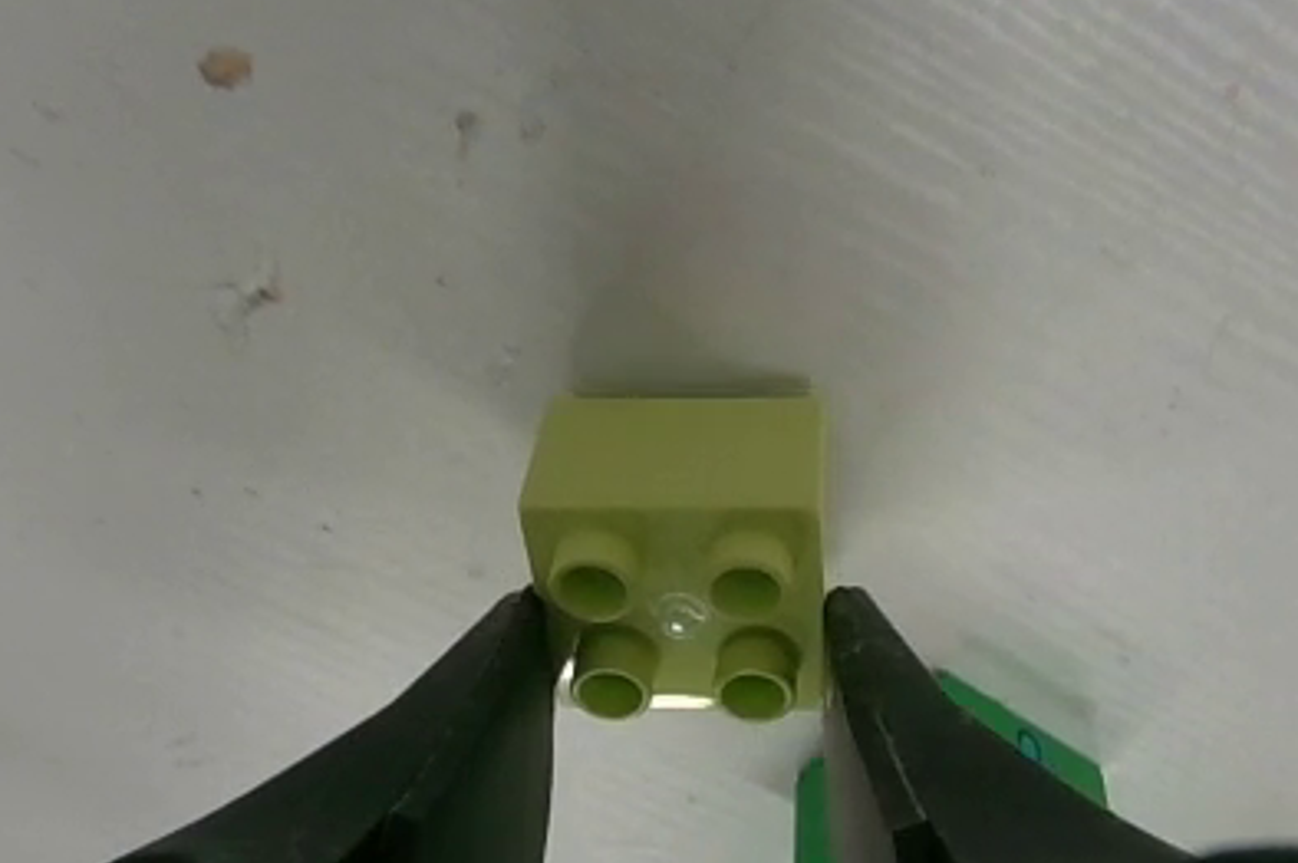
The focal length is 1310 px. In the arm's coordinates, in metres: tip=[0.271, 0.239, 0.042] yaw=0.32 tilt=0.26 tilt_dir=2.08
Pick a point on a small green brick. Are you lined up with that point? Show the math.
Small green brick: pixel (670, 508)
Spot straight below the gripper: (692, 619)
Error right in the image: about -0.001 m
Error up in the image: about 0.020 m
Image right, in the arm's axes = (cos(yaw), sin(yaw)) = (cos(0.32), sin(0.32)) = (0.949, 0.315)
Image up, in the arm's axes = (-sin(yaw), cos(yaw)) = (-0.315, 0.949)
Move = error right * image right + error up * image up = -0.001 * (0.949, 0.315) + 0.020 * (-0.315, 0.949) = (-0.007, 0.019) m
Goal = tip + move = (0.271, 0.239) + (-0.007, 0.019) = (0.264, 0.258) m
Length of the move = sqrt((-0.007)^2 + 0.019^2) = 0.02025 m
Lined up (within 0.02 m)? 0.02025 >= 0.02, so no
